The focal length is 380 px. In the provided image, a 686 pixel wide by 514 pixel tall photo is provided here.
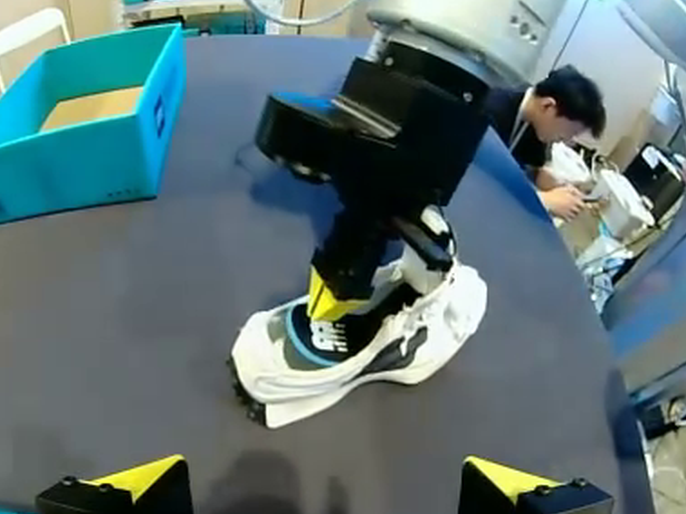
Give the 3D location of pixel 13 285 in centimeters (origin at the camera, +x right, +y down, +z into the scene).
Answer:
(-42.6, 1.5, 36.1)

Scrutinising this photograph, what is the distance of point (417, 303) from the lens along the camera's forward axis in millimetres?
326

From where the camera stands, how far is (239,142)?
58.2 cm

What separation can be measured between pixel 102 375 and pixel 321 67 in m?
0.760

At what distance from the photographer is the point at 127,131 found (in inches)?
15.18

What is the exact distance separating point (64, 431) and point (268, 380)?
0.233m

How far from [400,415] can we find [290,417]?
0.113 m

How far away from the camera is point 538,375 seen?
41.7cm

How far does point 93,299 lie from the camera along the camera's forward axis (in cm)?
37.4

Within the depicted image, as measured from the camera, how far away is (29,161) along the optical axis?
36.0 cm

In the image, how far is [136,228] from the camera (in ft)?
1.459

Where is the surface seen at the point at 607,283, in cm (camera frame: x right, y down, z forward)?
(93.4, 5.3, 112.1)

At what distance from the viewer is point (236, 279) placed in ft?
1.390

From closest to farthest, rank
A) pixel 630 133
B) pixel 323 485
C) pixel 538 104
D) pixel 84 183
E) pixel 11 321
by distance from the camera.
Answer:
pixel 323 485, pixel 11 321, pixel 84 183, pixel 538 104, pixel 630 133

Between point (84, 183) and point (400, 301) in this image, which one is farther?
point (84, 183)

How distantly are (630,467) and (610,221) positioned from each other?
2.139 meters

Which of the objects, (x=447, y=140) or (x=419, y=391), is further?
(x=419, y=391)

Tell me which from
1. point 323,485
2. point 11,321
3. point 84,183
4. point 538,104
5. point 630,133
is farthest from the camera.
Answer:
point 630,133

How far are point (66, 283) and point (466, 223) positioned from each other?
1.816ft

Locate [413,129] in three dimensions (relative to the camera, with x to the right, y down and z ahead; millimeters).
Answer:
(34, -63, 179)

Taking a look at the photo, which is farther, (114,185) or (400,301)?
(114,185)

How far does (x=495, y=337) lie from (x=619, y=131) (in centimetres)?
295.2

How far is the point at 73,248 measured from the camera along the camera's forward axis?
410 millimetres
